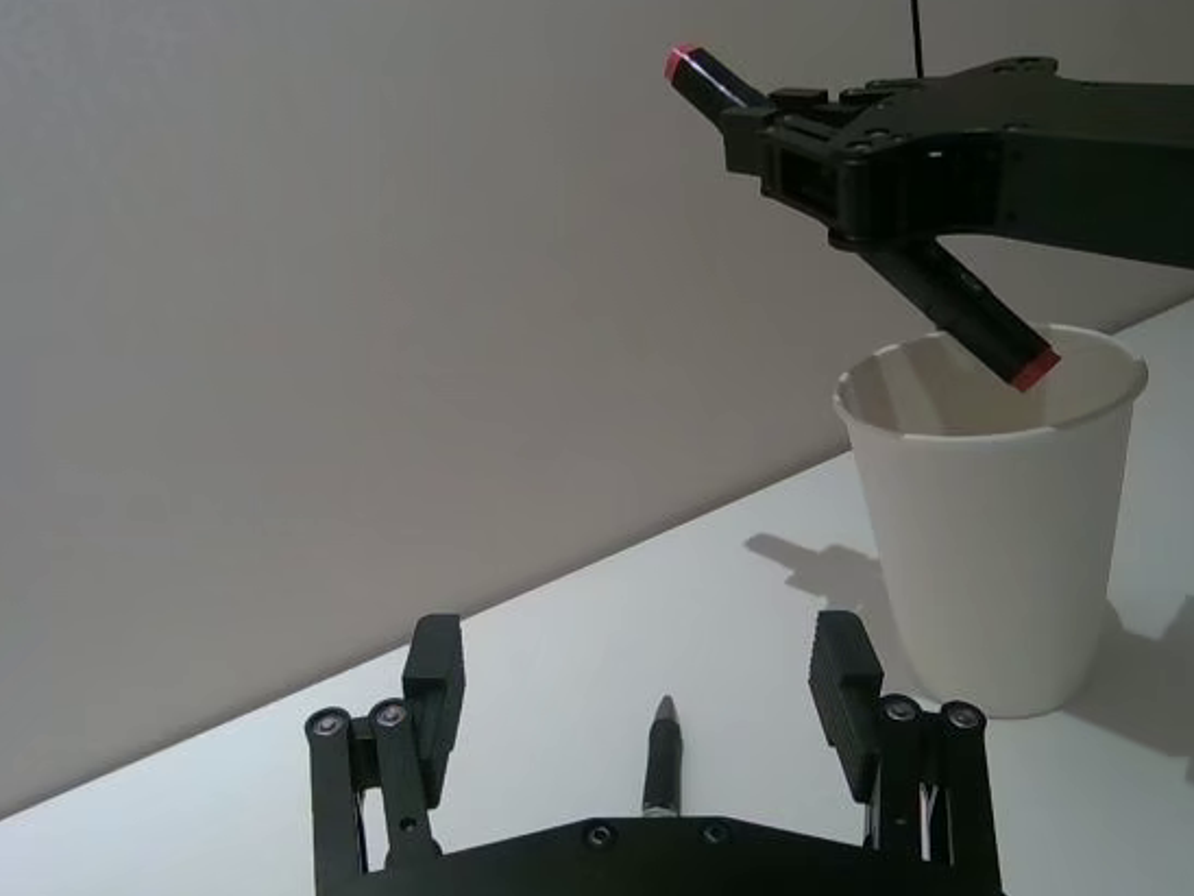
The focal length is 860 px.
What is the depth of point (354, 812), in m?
0.131
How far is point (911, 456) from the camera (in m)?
0.246
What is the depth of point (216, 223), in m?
0.332
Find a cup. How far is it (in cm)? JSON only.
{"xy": [990, 480], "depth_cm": 24.2}
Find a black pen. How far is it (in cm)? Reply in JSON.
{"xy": [665, 737], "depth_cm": 30.6}
